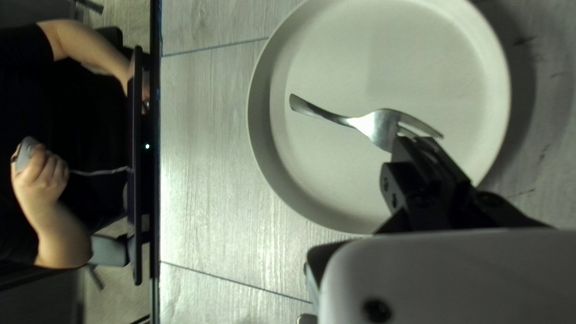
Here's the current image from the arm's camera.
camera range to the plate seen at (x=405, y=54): 30.6 centimeters
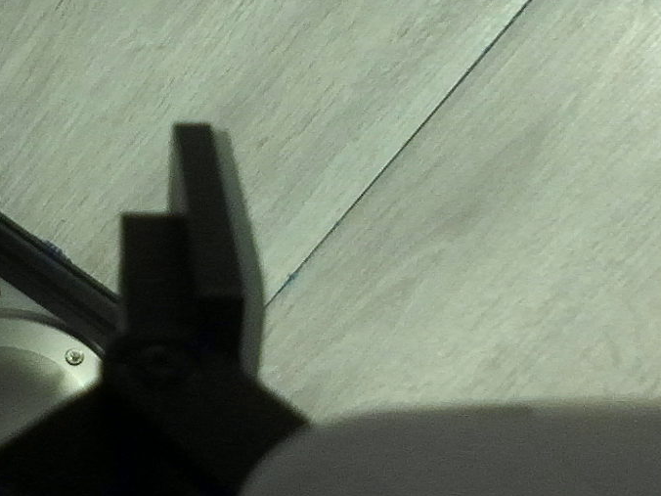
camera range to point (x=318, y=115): 49.6 centimeters
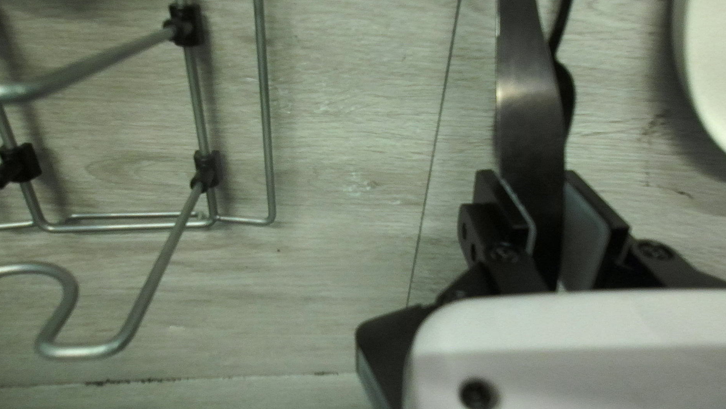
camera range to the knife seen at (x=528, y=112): 13.7 centimeters
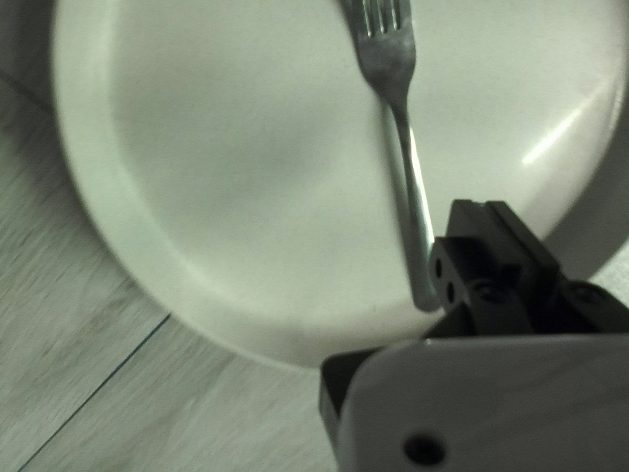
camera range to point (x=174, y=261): 22.1 centimeters
